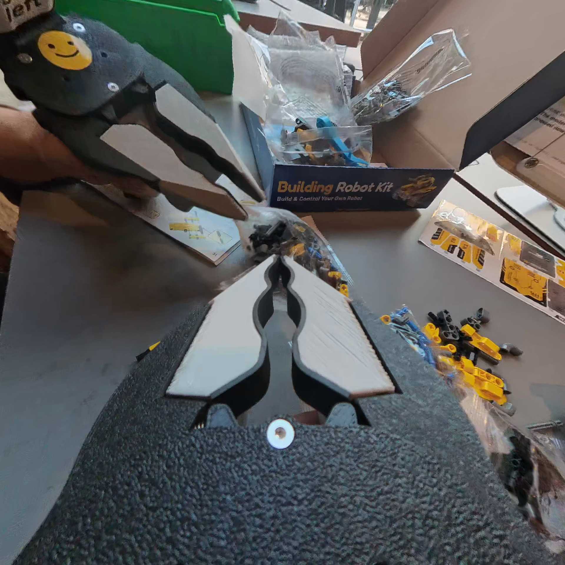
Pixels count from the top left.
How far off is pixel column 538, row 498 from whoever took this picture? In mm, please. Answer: 144 mm
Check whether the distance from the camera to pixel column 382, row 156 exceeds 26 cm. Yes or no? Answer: Yes
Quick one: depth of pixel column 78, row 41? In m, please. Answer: 0.147 m
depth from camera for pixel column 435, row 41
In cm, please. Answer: 31.0 cm
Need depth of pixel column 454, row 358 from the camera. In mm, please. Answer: 205 mm
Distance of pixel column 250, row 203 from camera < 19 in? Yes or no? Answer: Yes
